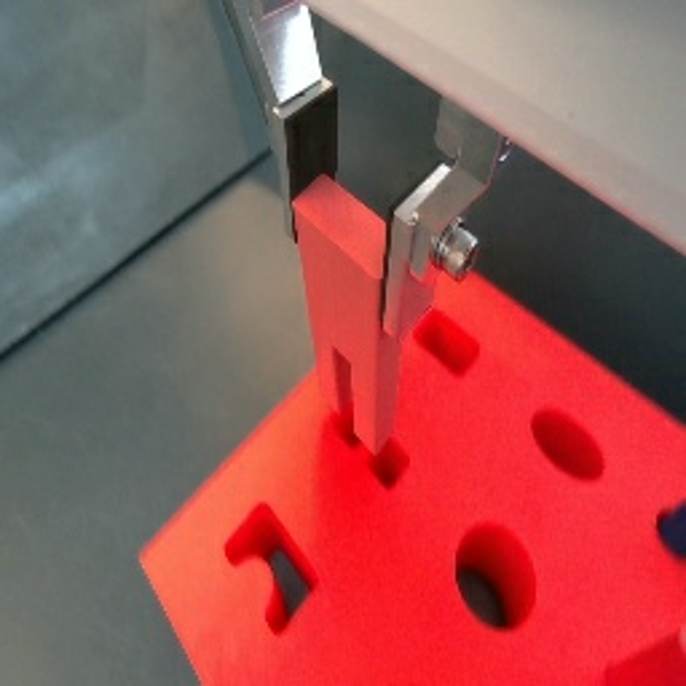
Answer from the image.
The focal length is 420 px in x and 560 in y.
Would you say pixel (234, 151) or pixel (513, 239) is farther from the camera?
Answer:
pixel (234, 151)
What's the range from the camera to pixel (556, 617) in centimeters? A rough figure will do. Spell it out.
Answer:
eighteen centimetres
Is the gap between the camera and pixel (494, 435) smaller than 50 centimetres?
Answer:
yes
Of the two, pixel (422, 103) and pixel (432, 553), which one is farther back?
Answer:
pixel (422, 103)
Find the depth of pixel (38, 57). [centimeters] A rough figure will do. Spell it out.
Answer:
thirty-five centimetres
